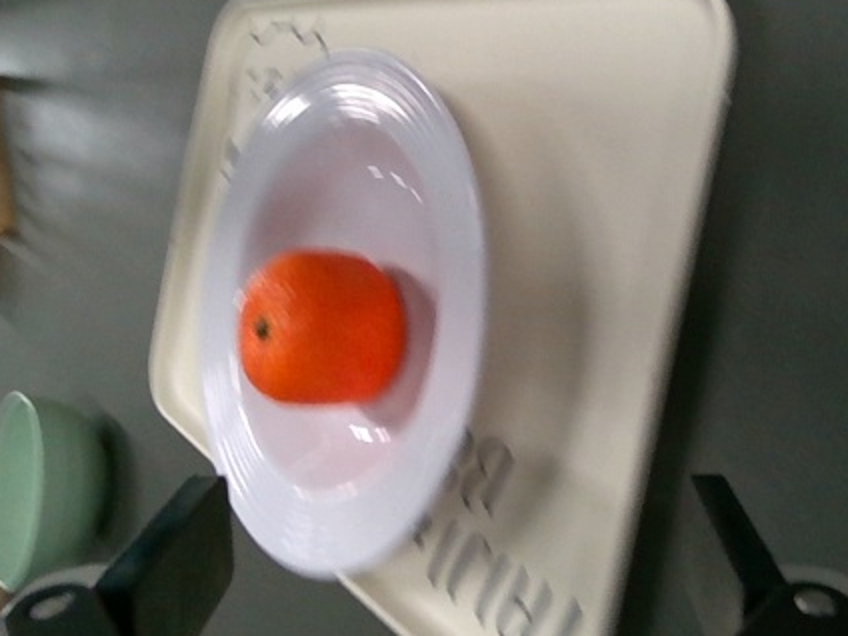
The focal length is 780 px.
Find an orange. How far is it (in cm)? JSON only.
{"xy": [321, 317], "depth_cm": 30.8}
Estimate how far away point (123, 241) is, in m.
0.603
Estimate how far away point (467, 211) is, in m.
0.279
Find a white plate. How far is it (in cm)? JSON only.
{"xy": [357, 161], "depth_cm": 38.0}
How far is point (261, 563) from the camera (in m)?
0.408
